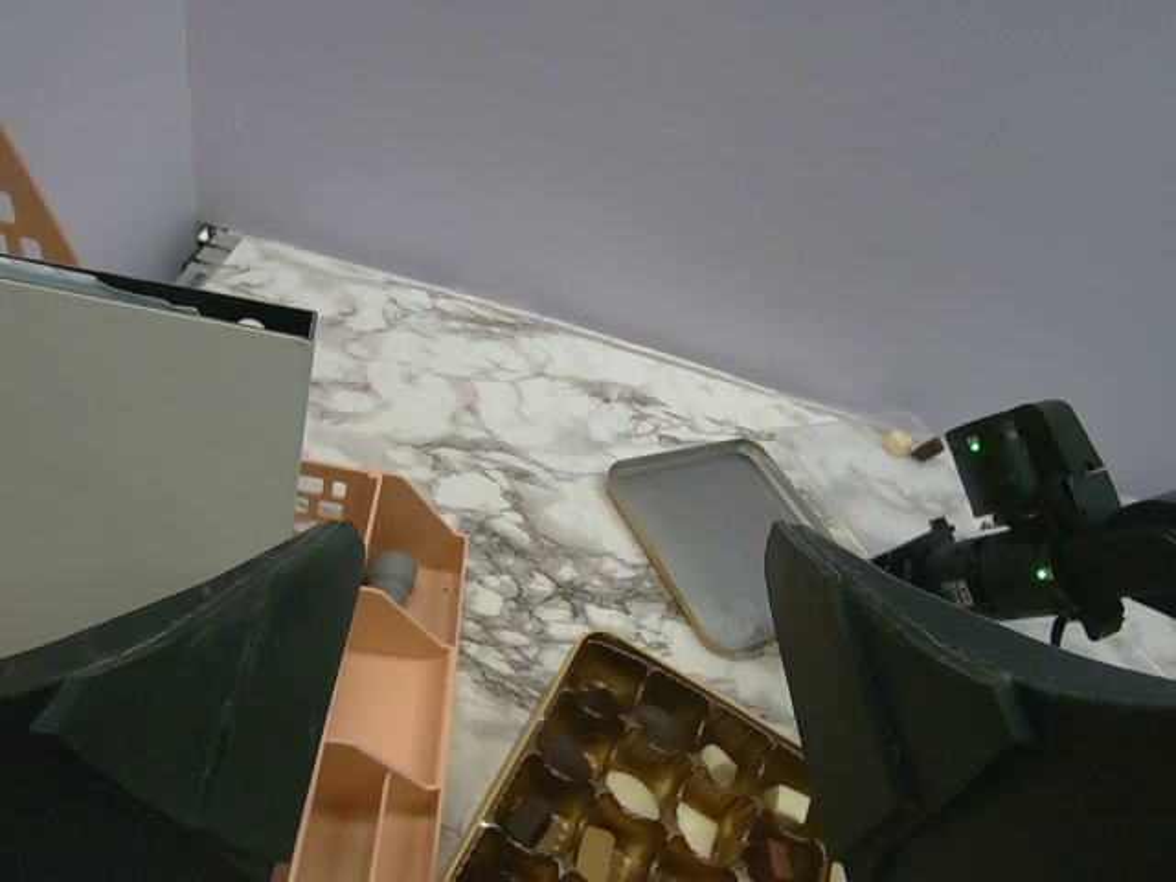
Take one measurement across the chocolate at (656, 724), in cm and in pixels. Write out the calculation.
Physical size ≈ 3.5 cm
Edges: (638, 706), (681, 749)
Apparent size = √((681 − 638)² + (749 − 706)²) = 61 px
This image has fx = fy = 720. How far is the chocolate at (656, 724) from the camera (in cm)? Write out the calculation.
Depth = focal length × physical size / apparent size = 720 × 3.5 / 61 = 41.3 cm
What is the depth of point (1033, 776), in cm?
6.0
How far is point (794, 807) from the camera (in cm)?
42.1
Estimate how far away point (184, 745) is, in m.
0.083
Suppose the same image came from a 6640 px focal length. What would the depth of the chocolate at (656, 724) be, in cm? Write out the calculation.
Depth = focal length × physical size / apparent size = 6640 × 3.5 / 61 = 381.0 cm
